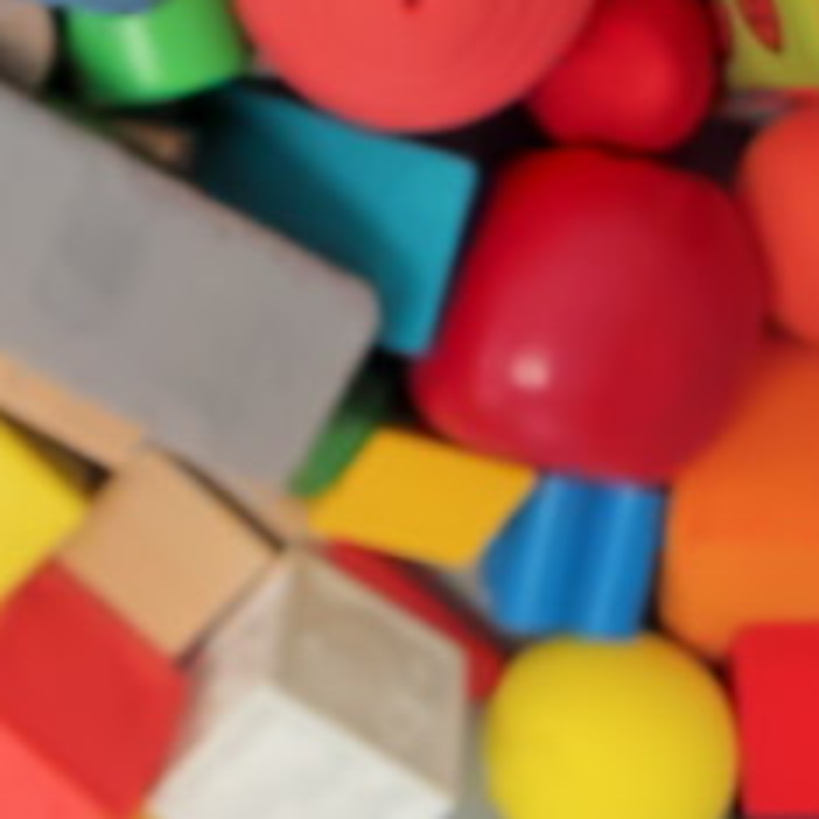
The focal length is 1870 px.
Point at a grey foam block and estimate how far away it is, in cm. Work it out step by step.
Pixel: (61, 246)
Endpoints: (2, 354), (116, 141)
Span in pixels = sqrt((116 - 2)^2 + (354 - 141)^2) = 242 px
Physical span: about 4.9 cm
Depth = focal length * physical span / span in pixels = 1870 * 4.9 / 242 = 37.9 cm
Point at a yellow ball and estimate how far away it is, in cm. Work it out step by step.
Pixel: (610, 757)
Endpoints: (481, 757), (736, 757)
Span in pixels = 736 - 481 = 255 px
Physical span: about 5.9 cm
Depth = focal length * physical span / span in pixels = 1870 * 5.9 / 255 = 43.3 cm
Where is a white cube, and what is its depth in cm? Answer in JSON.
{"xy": [313, 733], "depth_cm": 41.5}
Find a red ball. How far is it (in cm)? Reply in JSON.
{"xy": [593, 313], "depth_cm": 38.3}
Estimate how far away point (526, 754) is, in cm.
43.9
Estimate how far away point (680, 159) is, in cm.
44.5
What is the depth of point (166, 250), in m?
0.37
